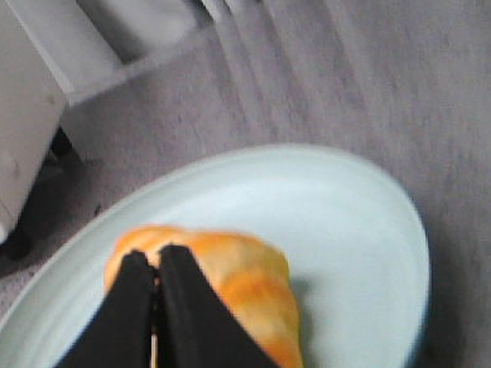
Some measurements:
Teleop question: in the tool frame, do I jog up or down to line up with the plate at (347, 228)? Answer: down
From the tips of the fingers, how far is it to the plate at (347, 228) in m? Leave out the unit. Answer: 0.166
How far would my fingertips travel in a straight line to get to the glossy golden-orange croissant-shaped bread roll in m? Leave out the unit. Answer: 0.118
